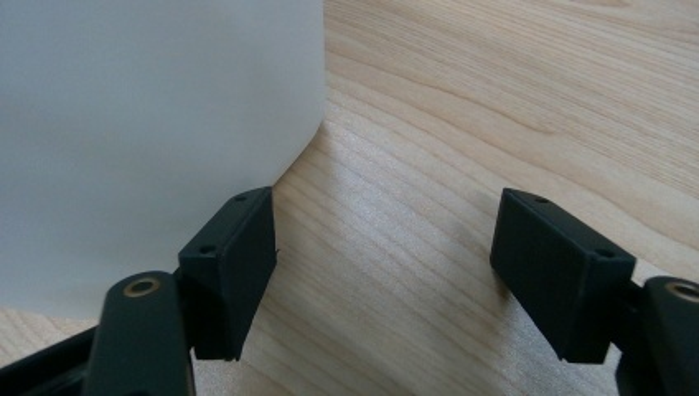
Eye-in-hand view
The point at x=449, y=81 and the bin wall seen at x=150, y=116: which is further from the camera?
The point at x=449, y=81.
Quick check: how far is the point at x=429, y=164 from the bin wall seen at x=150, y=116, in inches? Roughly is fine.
3 in.
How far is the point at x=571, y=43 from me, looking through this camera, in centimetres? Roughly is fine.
15 cm.
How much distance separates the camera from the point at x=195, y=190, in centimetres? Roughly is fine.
8 cm.
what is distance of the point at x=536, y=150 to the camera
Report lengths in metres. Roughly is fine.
0.13 m.
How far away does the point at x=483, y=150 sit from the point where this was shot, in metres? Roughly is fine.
0.13 m.
